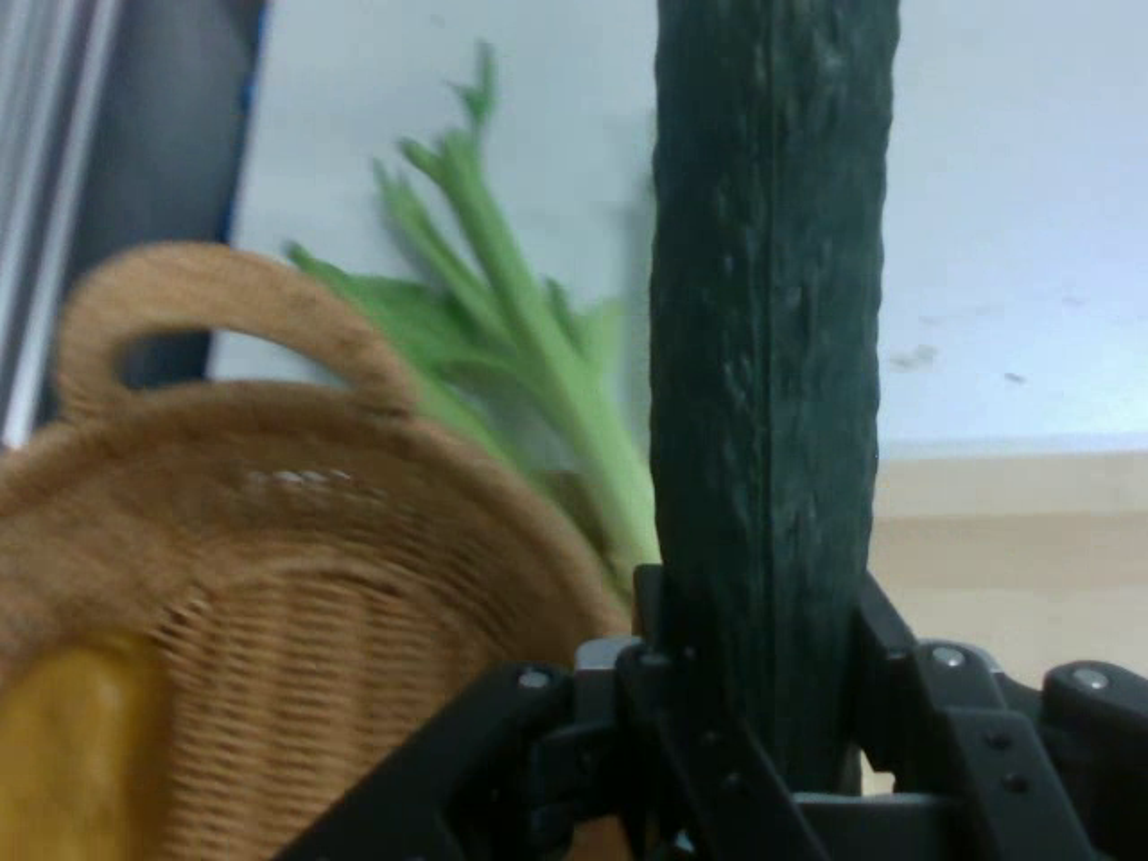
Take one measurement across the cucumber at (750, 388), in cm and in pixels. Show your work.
Real size ≈ 3.0 cm
Edge pixels: (651, 384), (877, 395)
Size in pixels = √((877 - 651)² + (395 - 384)²) = 226 px
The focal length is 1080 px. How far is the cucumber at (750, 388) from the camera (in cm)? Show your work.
Distance from the camera = focal length × real size / size in pixels = 1080 × 3.0 / 226 = 14.3 cm
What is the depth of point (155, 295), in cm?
29.7
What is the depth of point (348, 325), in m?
0.30
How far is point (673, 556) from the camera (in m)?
0.15
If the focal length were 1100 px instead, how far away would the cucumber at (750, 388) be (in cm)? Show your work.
Distance from the camera = focal length × real size / size in pixels = 1100 × 3.0 / 226 = 14.6 cm
